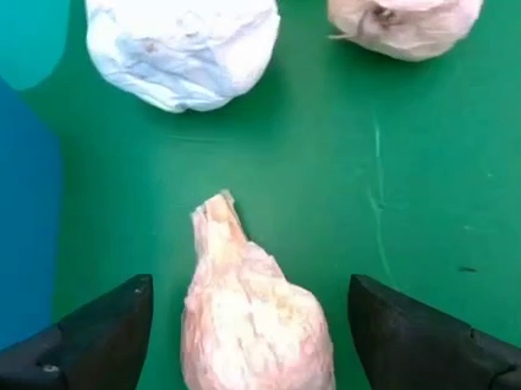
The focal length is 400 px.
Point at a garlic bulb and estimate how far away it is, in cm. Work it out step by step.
Location: (411, 29)
Endpoints: (340, 30), (470, 30)
Apparent size = 470 - 340 = 130 px
Real size ≈ 3.4 cm
Depth = focal length × real size / apparent size = 400 × 3.4 / 130 = 10.5 cm
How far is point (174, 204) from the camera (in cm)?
12.9
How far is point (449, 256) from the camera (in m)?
0.108
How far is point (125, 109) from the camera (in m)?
0.140
